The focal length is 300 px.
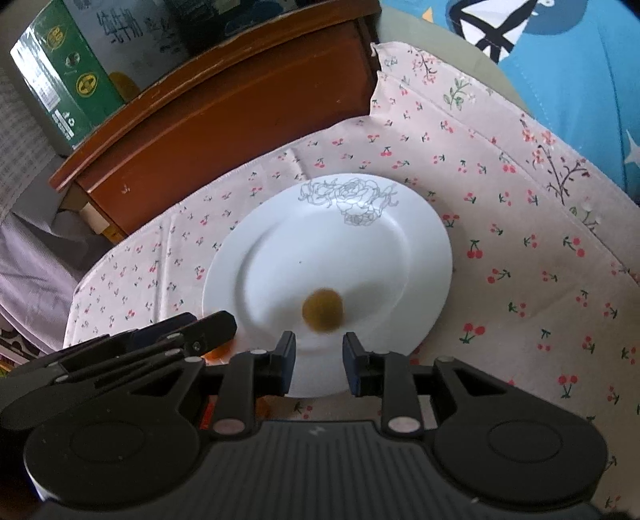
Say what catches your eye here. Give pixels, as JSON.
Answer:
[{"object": "green carton", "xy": [64, 80]}]

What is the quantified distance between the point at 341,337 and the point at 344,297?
0.031 metres

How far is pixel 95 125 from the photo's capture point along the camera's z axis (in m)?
0.256

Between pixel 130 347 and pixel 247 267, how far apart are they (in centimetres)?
12.4

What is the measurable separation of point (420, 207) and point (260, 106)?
231mm

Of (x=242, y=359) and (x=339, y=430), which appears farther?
(x=242, y=359)

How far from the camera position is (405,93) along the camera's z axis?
268 mm

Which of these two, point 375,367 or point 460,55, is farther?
point 460,55

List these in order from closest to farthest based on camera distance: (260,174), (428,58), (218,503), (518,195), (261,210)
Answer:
(218,503)
(518,195)
(428,58)
(261,210)
(260,174)

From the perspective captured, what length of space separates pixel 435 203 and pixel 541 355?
152mm

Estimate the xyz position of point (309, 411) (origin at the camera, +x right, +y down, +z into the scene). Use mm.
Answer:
(-4, 89, 172)

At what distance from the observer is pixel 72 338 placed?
318 millimetres

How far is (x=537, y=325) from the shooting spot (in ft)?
0.480

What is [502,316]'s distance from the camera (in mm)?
161

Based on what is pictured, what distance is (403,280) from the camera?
0.656ft

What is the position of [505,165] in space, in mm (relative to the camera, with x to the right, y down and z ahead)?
(141, -77, 180)

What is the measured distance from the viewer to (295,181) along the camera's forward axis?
1.044ft

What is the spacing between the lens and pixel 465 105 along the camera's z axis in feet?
0.626
